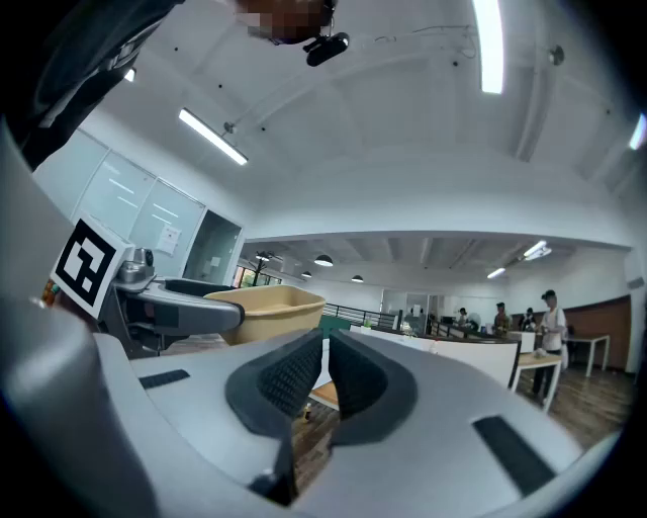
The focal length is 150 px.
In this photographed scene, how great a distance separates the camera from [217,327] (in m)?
0.110

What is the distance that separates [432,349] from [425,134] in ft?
9.328

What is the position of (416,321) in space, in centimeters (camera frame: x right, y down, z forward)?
(387.1, 282.3, 579.1)

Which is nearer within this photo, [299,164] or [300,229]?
[300,229]

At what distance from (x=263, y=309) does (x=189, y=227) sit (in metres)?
3.273

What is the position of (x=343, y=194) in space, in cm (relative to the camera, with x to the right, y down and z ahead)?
(27.2, -100.6, 239.8)

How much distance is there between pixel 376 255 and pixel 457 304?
3.895m

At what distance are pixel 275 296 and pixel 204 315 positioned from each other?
171 millimetres

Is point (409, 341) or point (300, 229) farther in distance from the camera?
point (300, 229)

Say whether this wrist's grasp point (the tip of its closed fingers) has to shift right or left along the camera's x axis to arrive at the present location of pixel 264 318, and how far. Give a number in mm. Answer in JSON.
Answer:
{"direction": "left", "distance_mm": 58}

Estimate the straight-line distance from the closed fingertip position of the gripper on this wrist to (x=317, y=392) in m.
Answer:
0.763

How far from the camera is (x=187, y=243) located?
89.14 inches

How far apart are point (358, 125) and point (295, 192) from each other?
173.2 centimetres

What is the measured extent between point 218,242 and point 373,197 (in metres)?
3.616

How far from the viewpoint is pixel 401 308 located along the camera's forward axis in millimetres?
6134

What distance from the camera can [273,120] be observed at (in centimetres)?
203.3

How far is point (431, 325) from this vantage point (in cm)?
535.6

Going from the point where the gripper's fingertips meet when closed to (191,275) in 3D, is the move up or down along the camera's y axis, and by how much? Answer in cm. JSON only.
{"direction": "down", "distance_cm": 54.4}

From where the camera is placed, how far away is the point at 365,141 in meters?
2.202

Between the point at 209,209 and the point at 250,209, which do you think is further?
the point at 250,209

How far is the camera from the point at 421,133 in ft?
5.706

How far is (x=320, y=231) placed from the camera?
7.655 ft

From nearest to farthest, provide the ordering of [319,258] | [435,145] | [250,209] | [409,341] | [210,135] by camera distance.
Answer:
[409,341] → [210,135] → [435,145] → [250,209] → [319,258]

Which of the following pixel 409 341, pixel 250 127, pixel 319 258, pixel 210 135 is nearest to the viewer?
pixel 409 341

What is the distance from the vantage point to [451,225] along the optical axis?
4.783ft

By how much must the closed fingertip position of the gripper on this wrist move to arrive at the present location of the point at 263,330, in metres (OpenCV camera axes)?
(-0.059, 0.025, 0.037)

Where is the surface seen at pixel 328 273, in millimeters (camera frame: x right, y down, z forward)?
(67, 821, 7095)
